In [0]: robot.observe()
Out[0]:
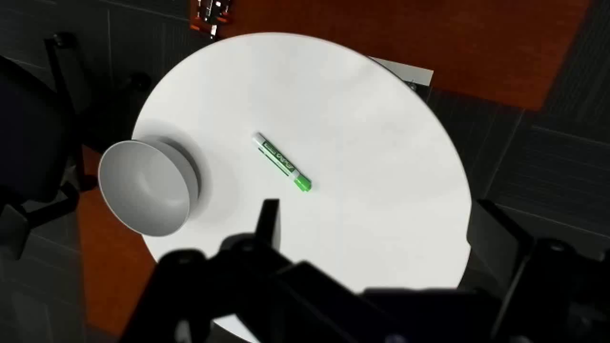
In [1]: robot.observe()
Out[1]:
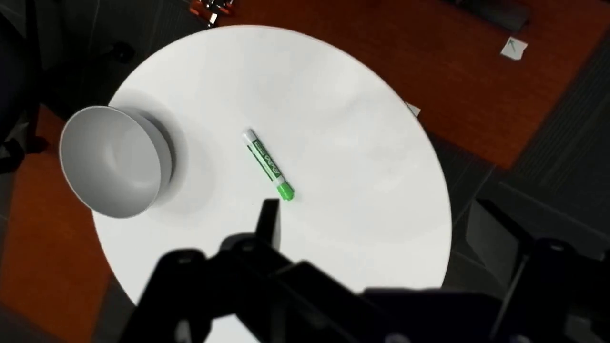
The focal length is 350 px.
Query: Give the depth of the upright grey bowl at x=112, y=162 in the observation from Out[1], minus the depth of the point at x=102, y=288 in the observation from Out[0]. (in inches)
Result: -58.0 inches
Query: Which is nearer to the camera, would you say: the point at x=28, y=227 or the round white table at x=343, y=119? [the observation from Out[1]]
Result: the round white table at x=343, y=119
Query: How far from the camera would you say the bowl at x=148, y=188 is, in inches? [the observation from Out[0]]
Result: 25.7 inches
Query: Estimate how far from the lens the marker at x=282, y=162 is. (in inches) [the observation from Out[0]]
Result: 21.5 inches
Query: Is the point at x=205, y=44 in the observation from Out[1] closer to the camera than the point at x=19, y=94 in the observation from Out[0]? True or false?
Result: true
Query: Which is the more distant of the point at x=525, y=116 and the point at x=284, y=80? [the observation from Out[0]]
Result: the point at x=525, y=116
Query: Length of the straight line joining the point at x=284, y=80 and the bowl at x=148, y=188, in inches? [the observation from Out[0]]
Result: 13.5 inches
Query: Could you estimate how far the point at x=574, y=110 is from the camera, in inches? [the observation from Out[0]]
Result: 44.0 inches
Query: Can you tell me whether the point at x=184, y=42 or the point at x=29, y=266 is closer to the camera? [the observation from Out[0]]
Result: the point at x=184, y=42
